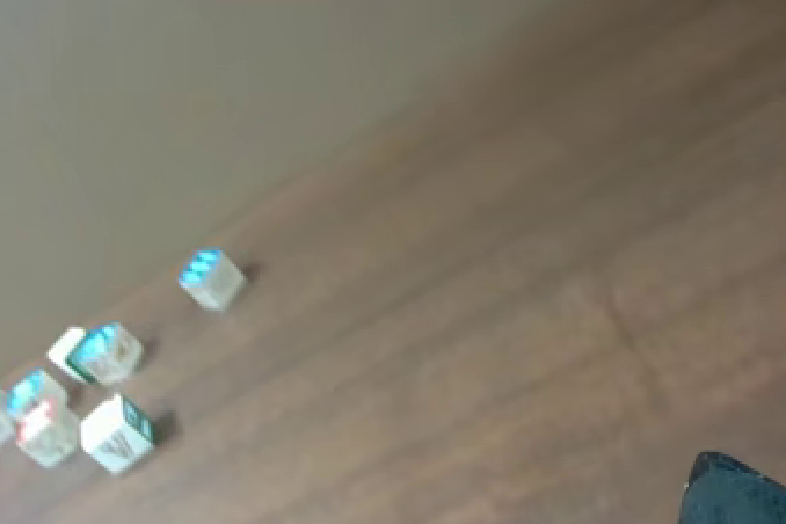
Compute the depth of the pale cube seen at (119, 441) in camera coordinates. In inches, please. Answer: 17.6in
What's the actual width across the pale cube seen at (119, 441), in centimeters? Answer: 3.9cm
